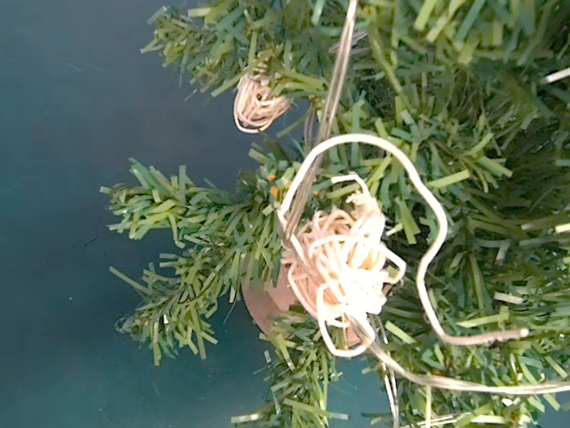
1. What's the camera depth reading for pixel x=356, y=122? (in inches)
Its depth is about 5.9 inches.
2. I need to know: is pixel x=541, y=301 over 10 inches from the camera?
no
3. Tell me how much more distant pixel x=83, y=259 is than pixel x=166, y=294. (in inches)
It's 4.3 inches farther away.
4. Can you estimate how far pixel x=306, y=260 is from pixel x=83, y=259? (in inches)
Close to 8.6 inches.
5. Pixel x=306, y=260 — depth? (in inches)
Depth: 6.0 inches.
6. Checking: how far is pixel x=524, y=338 from pixel x=356, y=122? (in inches)
Around 3.0 inches, point to point.
